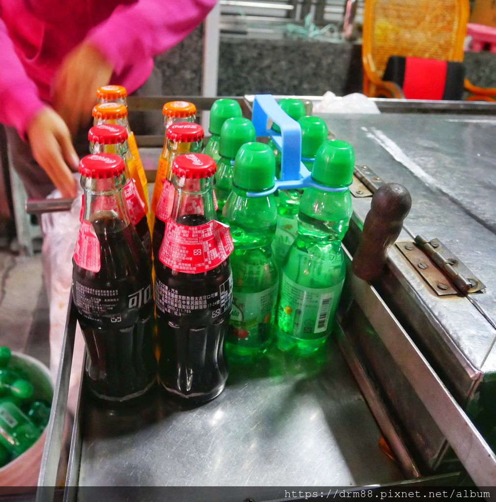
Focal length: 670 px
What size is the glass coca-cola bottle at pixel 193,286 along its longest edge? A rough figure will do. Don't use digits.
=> Seven inches
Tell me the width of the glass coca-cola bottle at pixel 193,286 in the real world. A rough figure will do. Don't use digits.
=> Two inches
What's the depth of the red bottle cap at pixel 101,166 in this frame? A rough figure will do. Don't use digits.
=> Eighteen inches
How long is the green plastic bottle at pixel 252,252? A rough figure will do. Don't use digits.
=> Seven inches
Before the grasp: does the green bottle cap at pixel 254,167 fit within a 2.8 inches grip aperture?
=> Yes
